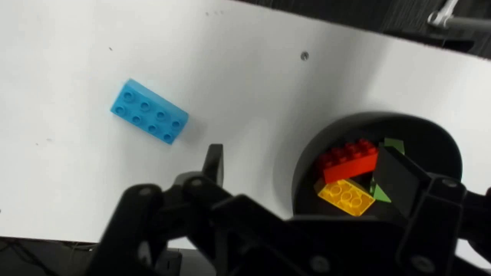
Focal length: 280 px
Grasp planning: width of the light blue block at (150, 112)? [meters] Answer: 0.037 meters, roughly.
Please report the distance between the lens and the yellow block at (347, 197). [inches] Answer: That's 12.5 inches.
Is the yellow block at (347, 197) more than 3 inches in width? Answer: no
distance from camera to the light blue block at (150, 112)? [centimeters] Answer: Roughly 27.1 centimeters.
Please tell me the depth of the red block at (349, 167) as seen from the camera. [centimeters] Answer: 29.2 centimeters, roughly.
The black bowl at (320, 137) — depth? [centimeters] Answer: The depth is 29.9 centimeters.
